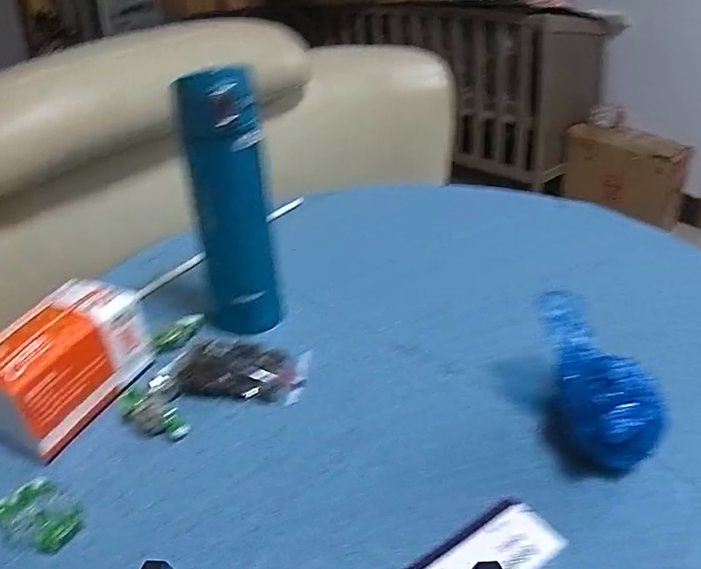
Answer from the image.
For the spot at (205, 396) versus the spot at (412, 474), the deeper object is the spot at (205, 396).
From the viewpoint of this photo, the spot at (520, 30) is 1819 mm away.
Along the depth axis, the spot at (527, 118) lies beyond the spot at (562, 416) by 1589 mm.
As far as I can tell, the spot at (7, 350) is 343 mm from the camera.
In this image, the depth of the spot at (165, 186) is roughly 658 mm.
The distance separating the spot at (562, 416) and the spot at (205, 396) is roughly 257 mm.
